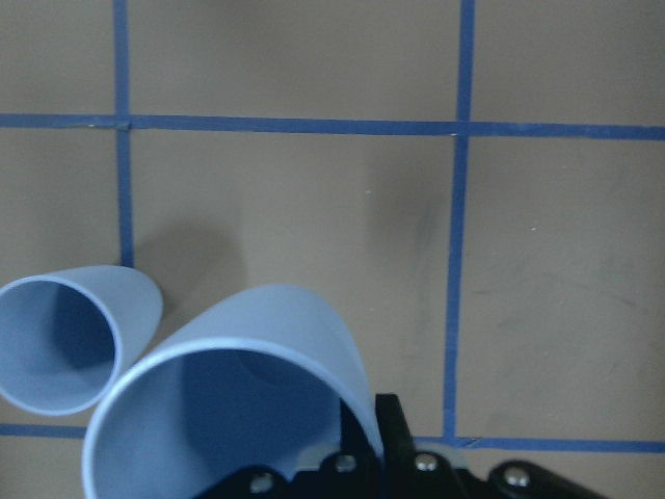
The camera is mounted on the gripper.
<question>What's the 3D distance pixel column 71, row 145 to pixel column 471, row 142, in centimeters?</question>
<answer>Taking depth into account, pixel column 71, row 145 and pixel column 471, row 142 are 29 centimetres apart.</answer>
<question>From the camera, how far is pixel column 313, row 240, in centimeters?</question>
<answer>The scene depth at pixel column 313, row 240 is 35 centimetres.</answer>
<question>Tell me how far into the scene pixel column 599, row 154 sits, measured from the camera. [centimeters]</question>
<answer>Relative to the camera, pixel column 599, row 154 sits at a depth of 34 centimetres.</answer>
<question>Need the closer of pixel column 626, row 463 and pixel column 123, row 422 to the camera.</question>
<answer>Weighing pixel column 626, row 463 against pixel column 123, row 422 for camera distance, the nearer is pixel column 123, row 422.</answer>
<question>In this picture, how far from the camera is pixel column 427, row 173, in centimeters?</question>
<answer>The distance from the camera to pixel column 427, row 173 is 35 centimetres.</answer>
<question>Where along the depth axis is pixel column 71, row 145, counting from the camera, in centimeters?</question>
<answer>The estimated depth of pixel column 71, row 145 from the camera is 35 centimetres.</answer>
